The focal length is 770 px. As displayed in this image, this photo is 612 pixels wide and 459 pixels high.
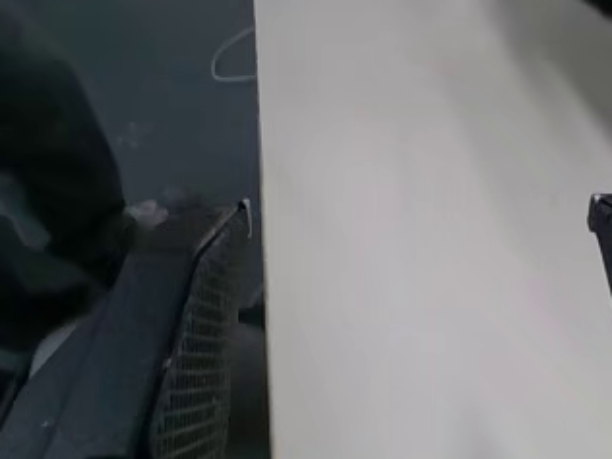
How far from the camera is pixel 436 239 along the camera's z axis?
0.225m

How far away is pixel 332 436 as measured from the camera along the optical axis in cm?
20.3

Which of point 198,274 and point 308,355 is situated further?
point 308,355

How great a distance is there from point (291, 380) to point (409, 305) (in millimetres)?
39

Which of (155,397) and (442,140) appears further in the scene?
(442,140)

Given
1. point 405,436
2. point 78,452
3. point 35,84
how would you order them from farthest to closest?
point 35,84
point 405,436
point 78,452

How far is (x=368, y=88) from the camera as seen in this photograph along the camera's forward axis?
0.271 metres

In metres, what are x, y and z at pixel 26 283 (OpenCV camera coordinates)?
(-0.318, 0.060, 0.897)

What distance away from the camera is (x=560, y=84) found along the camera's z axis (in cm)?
24.2

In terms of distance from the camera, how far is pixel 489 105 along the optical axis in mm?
247

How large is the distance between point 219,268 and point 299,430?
5.15 inches

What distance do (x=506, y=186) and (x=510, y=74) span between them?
4.7 centimetres

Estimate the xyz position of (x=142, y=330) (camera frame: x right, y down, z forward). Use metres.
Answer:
(-0.015, 0.009, 0.071)

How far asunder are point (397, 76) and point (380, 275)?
0.268 feet

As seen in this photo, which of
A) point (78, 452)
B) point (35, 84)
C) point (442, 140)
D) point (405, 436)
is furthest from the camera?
point (35, 84)

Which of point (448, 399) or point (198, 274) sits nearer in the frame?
point (198, 274)

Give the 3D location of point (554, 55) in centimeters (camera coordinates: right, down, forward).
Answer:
(8.4, -5.9, 24.9)

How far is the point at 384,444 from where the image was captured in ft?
0.647

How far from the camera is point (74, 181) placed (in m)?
0.988

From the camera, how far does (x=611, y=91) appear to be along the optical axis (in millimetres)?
233

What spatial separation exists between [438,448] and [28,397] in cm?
14.1

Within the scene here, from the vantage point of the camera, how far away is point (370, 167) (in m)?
0.250

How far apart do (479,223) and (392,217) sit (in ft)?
0.090
